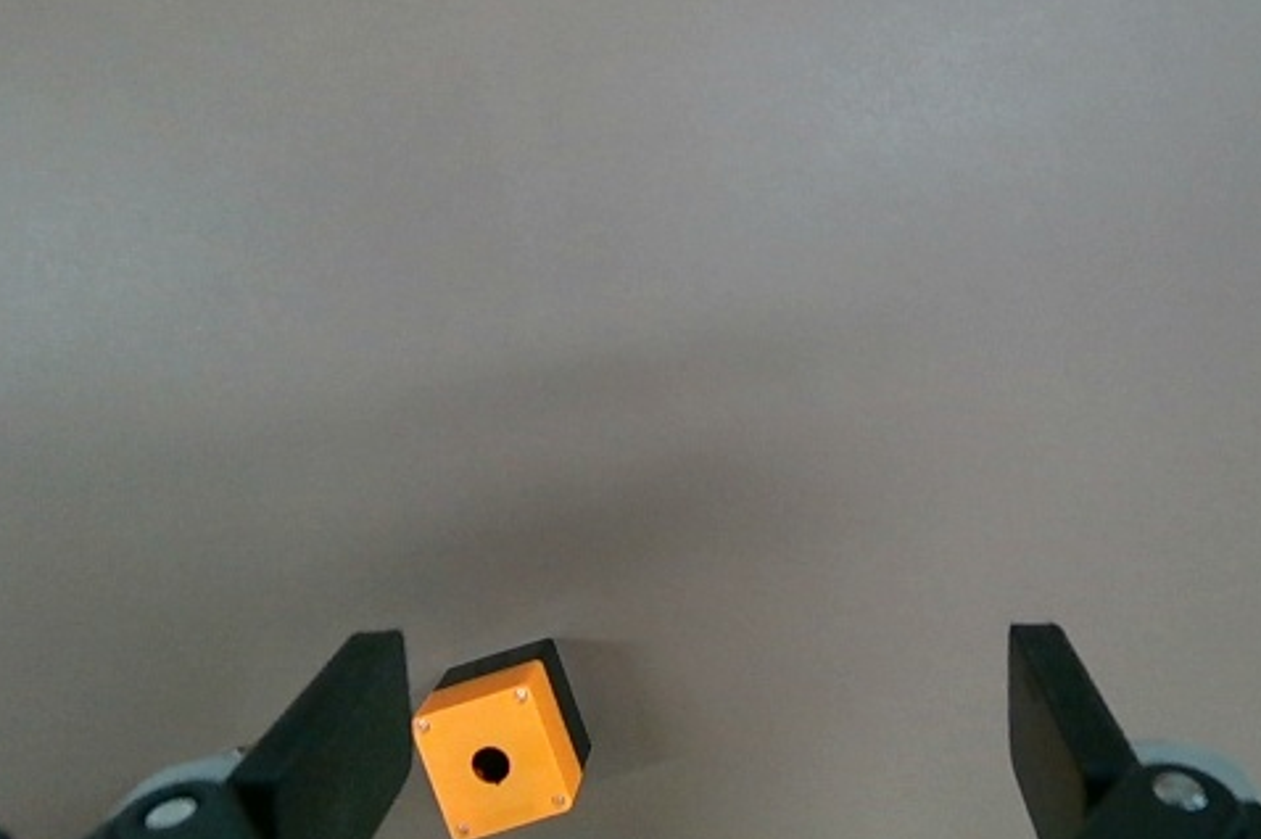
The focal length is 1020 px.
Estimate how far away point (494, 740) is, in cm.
56.6
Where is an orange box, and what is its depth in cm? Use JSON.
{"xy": [497, 729], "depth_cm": 56.6}
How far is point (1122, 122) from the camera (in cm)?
60.0
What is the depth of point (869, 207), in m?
0.61
